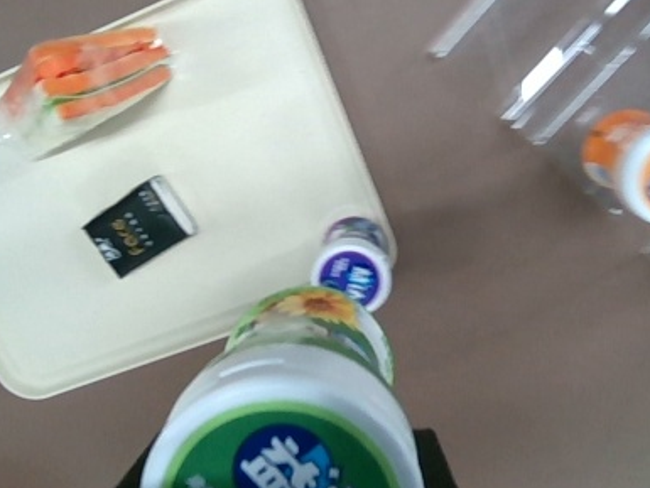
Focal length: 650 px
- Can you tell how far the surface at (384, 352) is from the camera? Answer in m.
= 0.184
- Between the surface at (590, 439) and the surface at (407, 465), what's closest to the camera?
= surface at (407, 465)
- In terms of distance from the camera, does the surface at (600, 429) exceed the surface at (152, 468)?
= Yes
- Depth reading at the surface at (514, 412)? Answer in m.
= 0.575
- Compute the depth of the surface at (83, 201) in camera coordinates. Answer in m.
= 0.548
